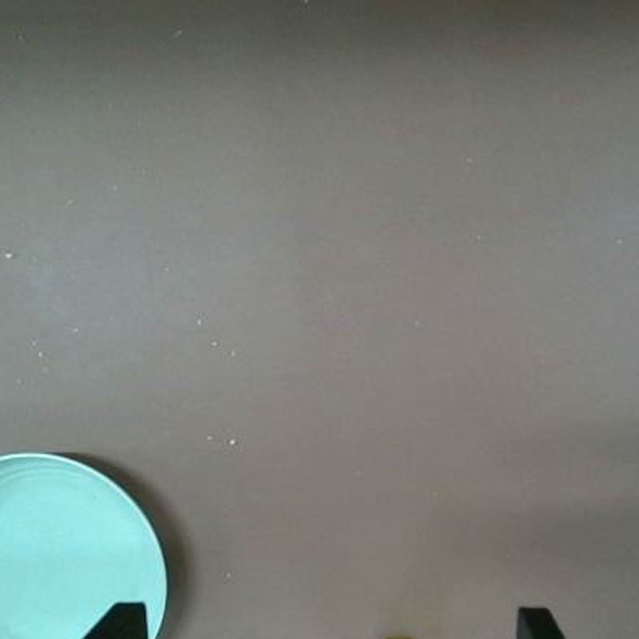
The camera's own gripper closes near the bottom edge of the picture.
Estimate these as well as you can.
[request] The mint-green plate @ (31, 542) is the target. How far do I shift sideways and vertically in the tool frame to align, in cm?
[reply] left: 26.4 / down: 9.9
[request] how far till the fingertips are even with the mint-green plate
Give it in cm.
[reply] 32.6
